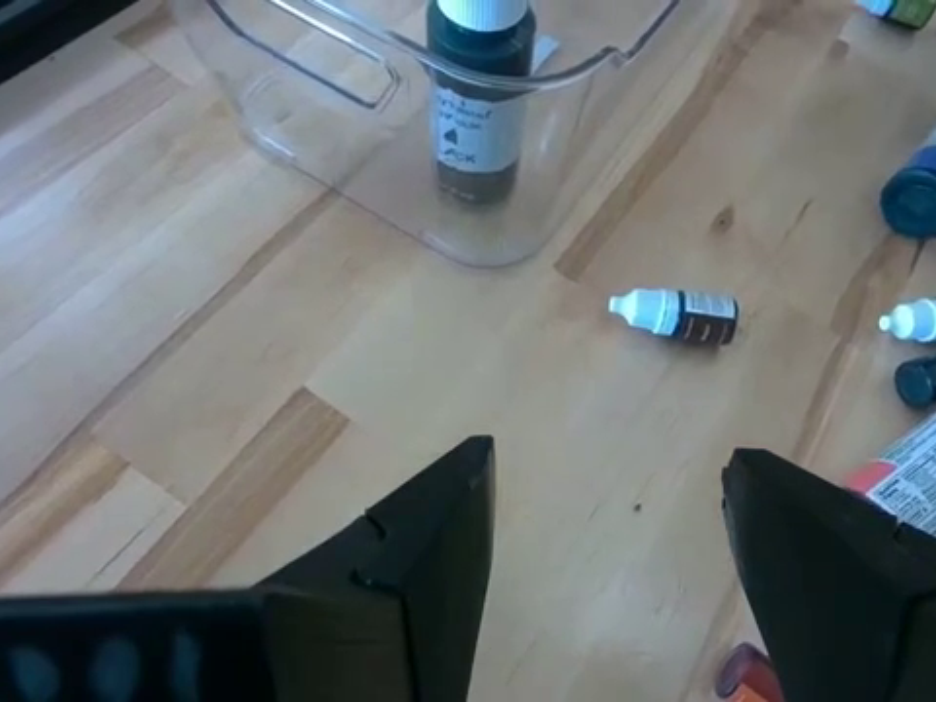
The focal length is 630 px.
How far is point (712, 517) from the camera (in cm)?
22.7
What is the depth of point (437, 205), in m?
0.263
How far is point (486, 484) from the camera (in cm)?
9.0
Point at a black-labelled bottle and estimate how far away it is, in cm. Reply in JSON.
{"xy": [685, 314], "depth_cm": 24.0}
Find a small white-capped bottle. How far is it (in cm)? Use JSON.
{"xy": [929, 320], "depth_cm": 25.6}
